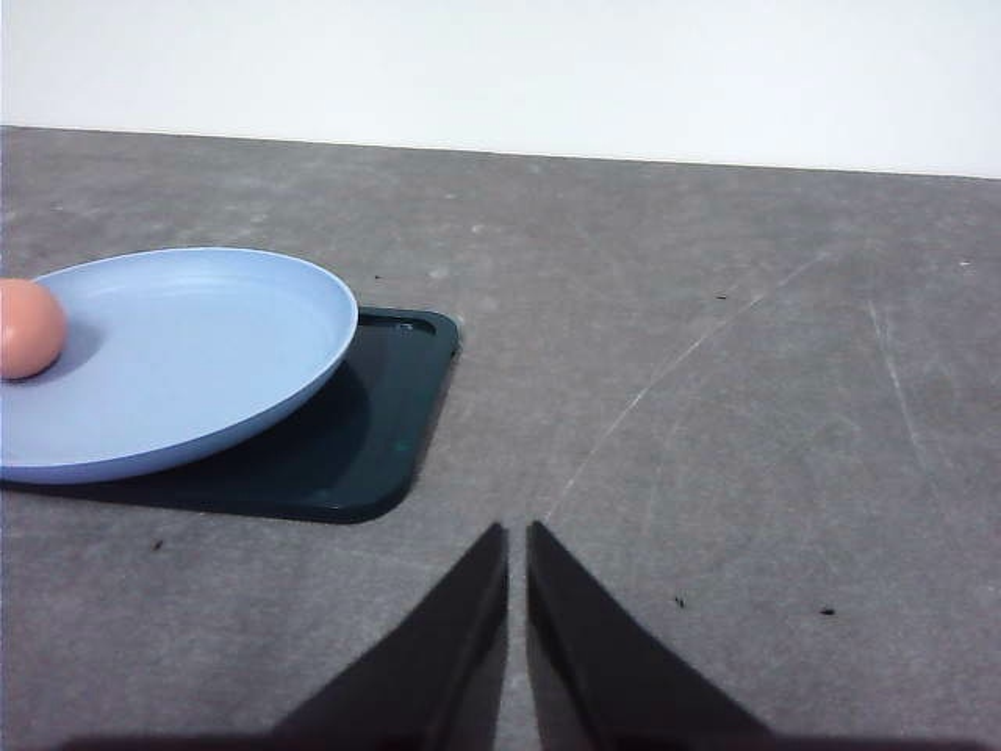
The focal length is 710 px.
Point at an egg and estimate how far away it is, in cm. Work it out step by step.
Location: (33, 319)
Edge pixels: (33, 282), (33, 374)
Apparent size = 374 - 282 = 92 px
Real size ≈ 4.6 cm
Depth = focal length · real size / apparent size = 710 · 4.6 / 92 = 35.5 cm
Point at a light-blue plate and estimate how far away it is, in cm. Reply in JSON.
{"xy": [196, 344], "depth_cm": 37.5}
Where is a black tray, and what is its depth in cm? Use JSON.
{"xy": [338, 462], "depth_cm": 30.8}
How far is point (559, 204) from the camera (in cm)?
59.8
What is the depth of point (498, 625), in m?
0.094
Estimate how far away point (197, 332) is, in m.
0.384
